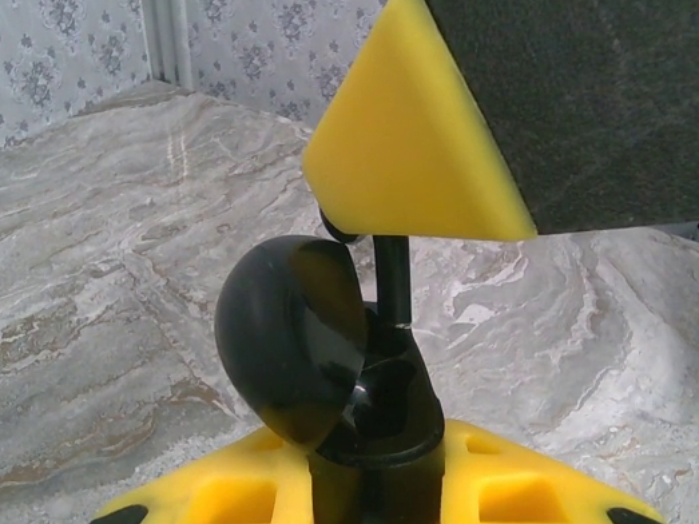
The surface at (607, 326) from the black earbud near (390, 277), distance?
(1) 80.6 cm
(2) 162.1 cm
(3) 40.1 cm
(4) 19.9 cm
(3) 40.1 cm
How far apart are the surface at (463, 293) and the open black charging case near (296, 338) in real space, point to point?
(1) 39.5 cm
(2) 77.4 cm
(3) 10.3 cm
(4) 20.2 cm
(1) 39.5 cm
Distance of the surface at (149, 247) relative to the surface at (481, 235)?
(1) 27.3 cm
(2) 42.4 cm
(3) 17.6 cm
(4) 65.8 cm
(2) 42.4 cm
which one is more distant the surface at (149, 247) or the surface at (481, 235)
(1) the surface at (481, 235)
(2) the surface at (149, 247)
(2) the surface at (149, 247)
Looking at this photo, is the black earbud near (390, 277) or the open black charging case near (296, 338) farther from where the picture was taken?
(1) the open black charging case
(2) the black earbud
(2) the black earbud
